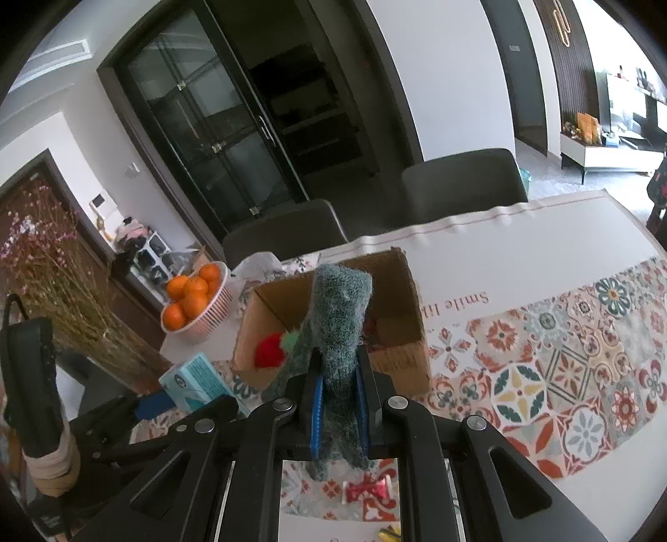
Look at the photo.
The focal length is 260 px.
The spot at pixel 171,110 is at a depth of 1053 mm.
The tissue pack seen at 195,380 has a depth from the camera of 141 mm.
The camera sees the box seen at 396,317 at a depth of 421 mm.
In this photo, of the spot at pixel 506,427 and the dark green knitted glove seen at 340,317, the one closer to the camera is the dark green knitted glove seen at 340,317.
The range from the camera to the spot at pixel 187,265 is 1592 mm.
The actual distance between the tissue pack seen at 195,380 and the box seen at 396,317 is close to 340 mm.
The range from the camera to the spot at pixel 389,262 is 339 mm.
